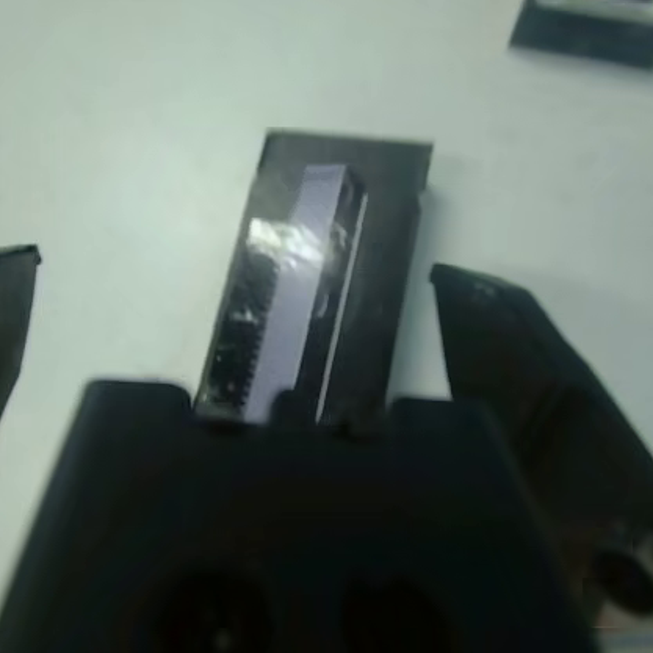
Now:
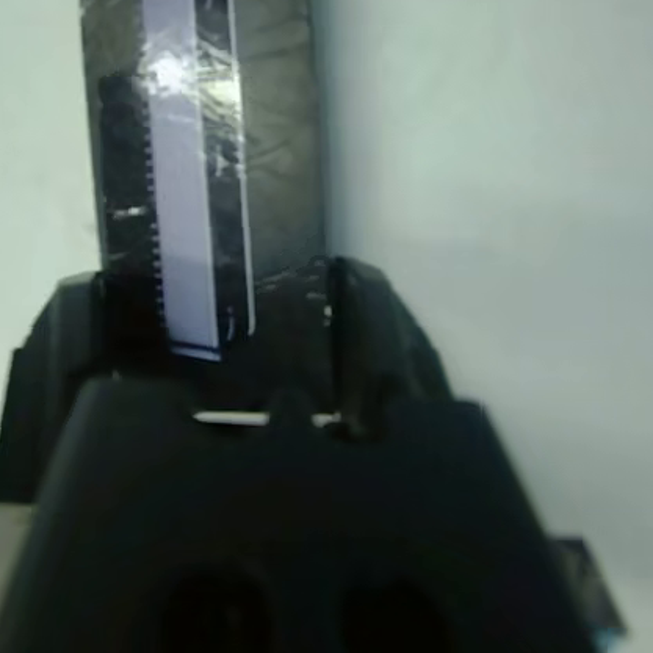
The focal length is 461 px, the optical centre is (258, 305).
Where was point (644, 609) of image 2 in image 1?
out of view
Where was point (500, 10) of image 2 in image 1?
[482, 252]
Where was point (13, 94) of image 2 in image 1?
[112, 267]
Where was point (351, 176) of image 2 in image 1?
hidden
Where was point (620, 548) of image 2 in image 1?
out of view
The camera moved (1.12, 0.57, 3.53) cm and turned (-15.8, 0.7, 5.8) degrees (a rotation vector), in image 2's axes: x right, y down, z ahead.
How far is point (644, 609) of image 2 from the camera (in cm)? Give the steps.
Same point in image 1: out of view, so can't triangulate
Estimated depth: about 12.8 cm
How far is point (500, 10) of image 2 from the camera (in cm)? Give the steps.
Same point in image 1: (482, 252)
Lens distortion: small
Without the rotation = (482, 252) rotated by (15.8, -0.7, -5.8) degrees = (479, 92)
Disparity in y = 92 - 10 = 82 px
Pixels from centre = 92 - 305 = -213 px
Depth = (focal length * move down - pixels from centre * move ahead) / disparity = (461 * 0.57 - (-213) * 3.53) / 82 = (262.77 - (-751.89)) / 82 = 1014.66 / 82 = 12.4 cm
